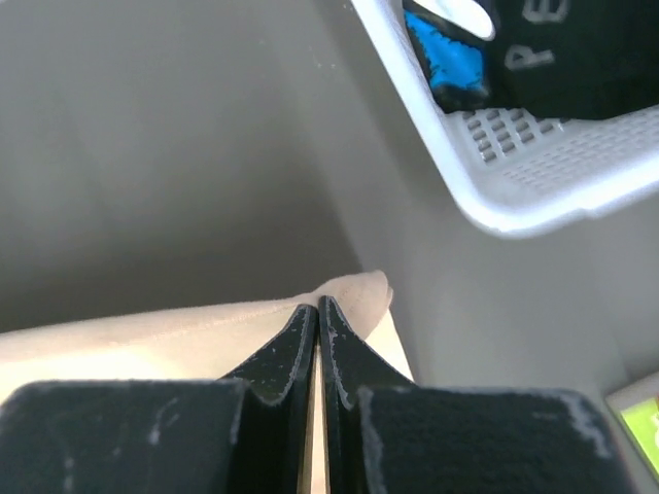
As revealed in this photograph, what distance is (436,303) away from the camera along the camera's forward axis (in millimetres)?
341

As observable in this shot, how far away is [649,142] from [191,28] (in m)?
0.356

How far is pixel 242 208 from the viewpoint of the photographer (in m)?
0.360

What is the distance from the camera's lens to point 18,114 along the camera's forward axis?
38.8 cm

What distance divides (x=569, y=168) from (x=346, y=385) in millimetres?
254

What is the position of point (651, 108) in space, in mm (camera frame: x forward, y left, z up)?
(266, -215, 95)

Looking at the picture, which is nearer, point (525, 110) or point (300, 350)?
point (300, 350)

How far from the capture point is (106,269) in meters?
0.389

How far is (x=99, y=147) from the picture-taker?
378mm

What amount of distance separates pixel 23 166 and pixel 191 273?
0.203 m

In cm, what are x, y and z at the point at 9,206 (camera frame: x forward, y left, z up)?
(40.1, 32.1, 4.4)

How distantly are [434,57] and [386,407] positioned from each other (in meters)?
0.304

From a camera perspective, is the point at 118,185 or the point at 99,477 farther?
the point at 118,185

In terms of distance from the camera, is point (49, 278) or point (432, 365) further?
point (49, 278)

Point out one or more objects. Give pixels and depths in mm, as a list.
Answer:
- white basket [535, 180]: 268 mm

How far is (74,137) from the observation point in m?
0.381

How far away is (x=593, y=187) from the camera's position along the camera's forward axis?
222 millimetres

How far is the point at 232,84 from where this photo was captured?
13.79 inches
